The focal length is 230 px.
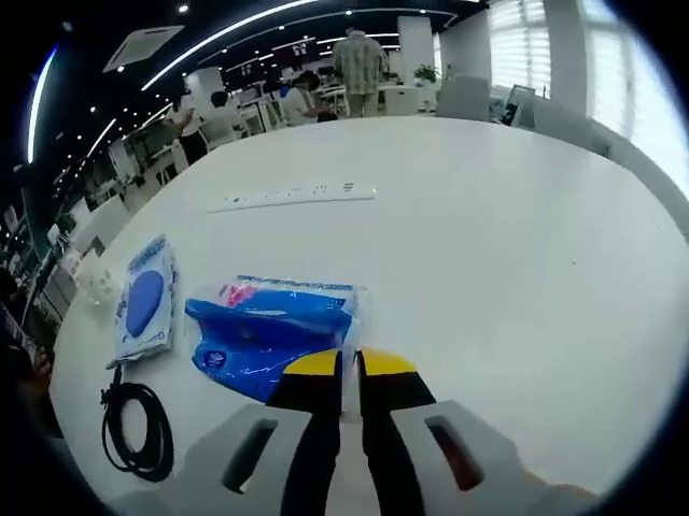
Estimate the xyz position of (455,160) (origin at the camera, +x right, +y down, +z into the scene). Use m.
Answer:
(0.202, -0.177, 0.369)

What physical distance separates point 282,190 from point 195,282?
0.658 feet

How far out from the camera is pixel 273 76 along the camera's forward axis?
2347 mm

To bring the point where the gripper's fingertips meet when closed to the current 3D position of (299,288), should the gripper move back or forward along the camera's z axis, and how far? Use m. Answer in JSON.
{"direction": "forward", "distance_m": 0.072}

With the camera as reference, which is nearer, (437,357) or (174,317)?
(437,357)

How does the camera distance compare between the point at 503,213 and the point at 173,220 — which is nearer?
the point at 503,213

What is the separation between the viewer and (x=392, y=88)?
7.065 ft

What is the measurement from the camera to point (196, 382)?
0.137m

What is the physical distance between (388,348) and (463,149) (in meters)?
0.452

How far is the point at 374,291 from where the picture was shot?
18.8 cm

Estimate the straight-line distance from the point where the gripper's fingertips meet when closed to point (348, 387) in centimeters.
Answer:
3.6

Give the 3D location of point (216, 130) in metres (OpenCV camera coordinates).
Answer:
(-1.565, -1.477, 2.086)

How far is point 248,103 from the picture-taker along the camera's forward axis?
259.8 cm

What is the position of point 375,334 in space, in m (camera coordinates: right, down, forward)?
(0.020, 0.059, 0.159)

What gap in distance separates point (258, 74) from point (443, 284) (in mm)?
3590

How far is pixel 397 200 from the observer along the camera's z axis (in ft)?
0.932

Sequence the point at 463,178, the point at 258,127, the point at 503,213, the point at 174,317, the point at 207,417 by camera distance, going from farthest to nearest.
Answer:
the point at 258,127 > the point at 463,178 > the point at 503,213 > the point at 174,317 > the point at 207,417

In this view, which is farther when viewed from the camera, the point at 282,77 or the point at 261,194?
the point at 282,77

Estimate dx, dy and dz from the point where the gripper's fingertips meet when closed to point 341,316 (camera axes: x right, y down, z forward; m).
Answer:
(-0.015, -0.018, 0.007)

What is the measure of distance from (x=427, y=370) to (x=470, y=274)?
0.097 m

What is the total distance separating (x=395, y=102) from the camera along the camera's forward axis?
2.263 metres

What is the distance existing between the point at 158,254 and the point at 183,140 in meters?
2.984

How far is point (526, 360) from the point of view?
11.6 centimetres

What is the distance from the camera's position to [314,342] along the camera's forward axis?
0.461 feet

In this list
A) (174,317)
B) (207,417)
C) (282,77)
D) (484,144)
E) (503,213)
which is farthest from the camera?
(282,77)

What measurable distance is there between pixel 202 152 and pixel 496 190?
3.108 meters

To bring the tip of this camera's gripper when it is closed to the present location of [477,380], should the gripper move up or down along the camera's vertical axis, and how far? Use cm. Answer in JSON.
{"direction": "down", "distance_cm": 3.0}
